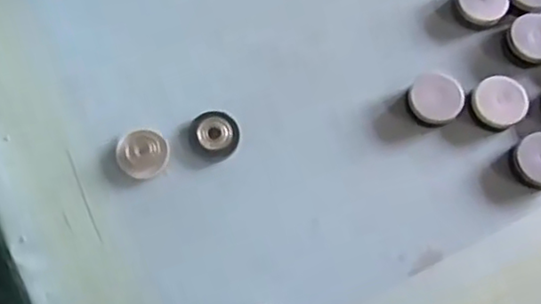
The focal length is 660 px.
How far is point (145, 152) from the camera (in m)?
0.42
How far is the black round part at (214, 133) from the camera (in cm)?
42.7
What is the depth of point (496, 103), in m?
0.42
